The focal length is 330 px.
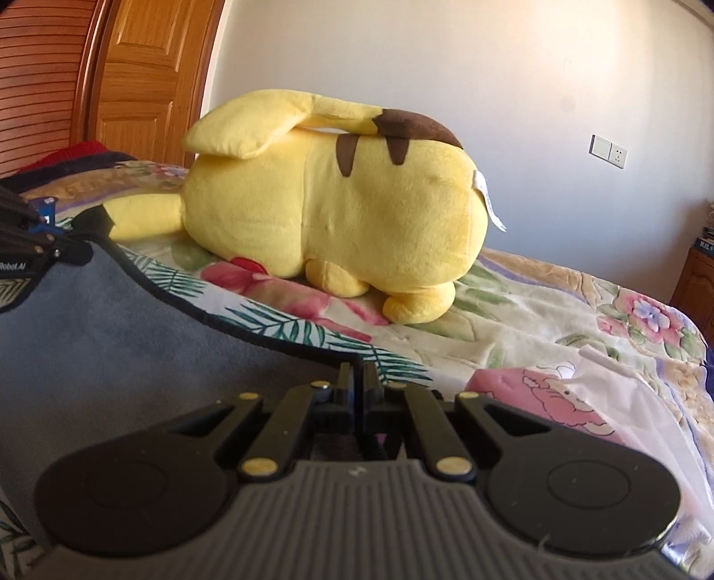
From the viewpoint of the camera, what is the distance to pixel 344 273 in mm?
342

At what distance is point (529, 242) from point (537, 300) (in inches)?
34.47

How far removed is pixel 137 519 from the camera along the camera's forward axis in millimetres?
35

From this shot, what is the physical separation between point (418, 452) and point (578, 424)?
0.336ft

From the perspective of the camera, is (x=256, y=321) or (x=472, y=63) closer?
(x=256, y=321)

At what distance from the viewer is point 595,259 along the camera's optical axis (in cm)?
109.9

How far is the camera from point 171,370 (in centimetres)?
15.2

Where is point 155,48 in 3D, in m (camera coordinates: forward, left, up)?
(0.937, 0.895, 1.079)

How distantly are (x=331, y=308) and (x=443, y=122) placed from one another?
1.116 meters

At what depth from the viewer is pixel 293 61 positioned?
120.1 centimetres

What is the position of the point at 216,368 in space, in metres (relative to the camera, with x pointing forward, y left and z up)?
(0.160, 0.076, -0.040)

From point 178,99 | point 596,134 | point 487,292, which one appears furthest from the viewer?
point 178,99

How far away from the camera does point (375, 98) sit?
1.175 m

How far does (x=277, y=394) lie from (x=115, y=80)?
4.830ft

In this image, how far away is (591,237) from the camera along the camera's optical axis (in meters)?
1.077

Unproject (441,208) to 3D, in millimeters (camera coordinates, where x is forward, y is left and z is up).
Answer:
(296, -77, 80)

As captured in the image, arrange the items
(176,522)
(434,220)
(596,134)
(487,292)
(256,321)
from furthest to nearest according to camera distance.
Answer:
(596,134) > (487,292) > (434,220) > (256,321) > (176,522)

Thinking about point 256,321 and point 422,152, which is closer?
point 256,321

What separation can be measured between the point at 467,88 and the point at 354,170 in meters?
1.066

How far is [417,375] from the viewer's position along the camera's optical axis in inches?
8.84

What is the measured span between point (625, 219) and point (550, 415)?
4.474ft

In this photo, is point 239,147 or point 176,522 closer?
point 176,522

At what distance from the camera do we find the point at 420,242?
30.6 centimetres
